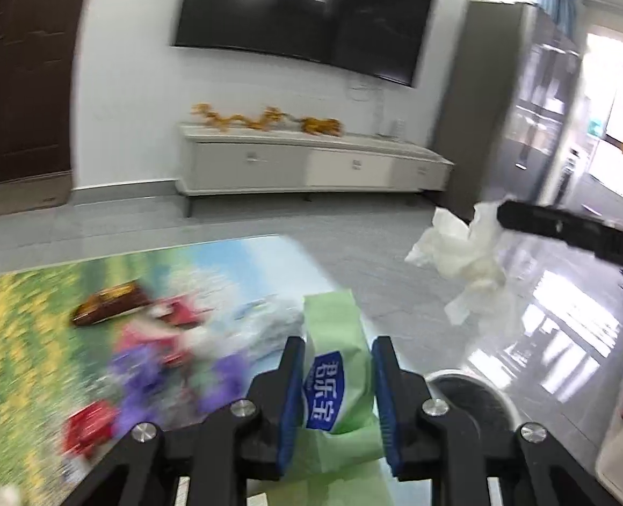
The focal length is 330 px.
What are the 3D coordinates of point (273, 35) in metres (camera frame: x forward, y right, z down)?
(1.440, -0.220, -1.127)

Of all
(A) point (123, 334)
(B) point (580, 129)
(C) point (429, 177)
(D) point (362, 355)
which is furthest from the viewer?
(B) point (580, 129)

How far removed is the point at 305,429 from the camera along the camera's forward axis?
103 mm

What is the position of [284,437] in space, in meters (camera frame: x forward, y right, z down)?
(0.077, -0.008, 0.048)

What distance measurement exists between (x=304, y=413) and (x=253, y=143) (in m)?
1.547

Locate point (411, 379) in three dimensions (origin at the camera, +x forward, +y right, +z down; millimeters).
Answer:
(92, 30, 39)

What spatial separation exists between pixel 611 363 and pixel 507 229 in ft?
5.775

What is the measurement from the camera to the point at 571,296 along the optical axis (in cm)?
160.6

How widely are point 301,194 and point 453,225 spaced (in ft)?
6.315

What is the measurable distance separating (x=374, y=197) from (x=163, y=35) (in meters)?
1.736

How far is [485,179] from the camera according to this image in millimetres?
2031

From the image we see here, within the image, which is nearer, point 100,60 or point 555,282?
point 100,60

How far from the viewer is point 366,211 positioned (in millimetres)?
2048

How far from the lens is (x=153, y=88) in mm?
1374

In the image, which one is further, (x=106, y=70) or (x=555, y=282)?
(x=555, y=282)

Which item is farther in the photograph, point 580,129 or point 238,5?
point 580,129

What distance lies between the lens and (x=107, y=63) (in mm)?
1186

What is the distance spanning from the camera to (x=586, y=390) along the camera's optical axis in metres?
0.913

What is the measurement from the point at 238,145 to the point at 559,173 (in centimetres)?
286.8

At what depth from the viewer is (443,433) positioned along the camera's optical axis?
0.067 metres

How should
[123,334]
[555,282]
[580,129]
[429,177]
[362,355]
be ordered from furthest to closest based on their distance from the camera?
1. [580,129]
2. [429,177]
3. [555,282]
4. [123,334]
5. [362,355]

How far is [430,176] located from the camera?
220.7cm

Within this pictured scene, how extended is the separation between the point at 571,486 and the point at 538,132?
2.806m
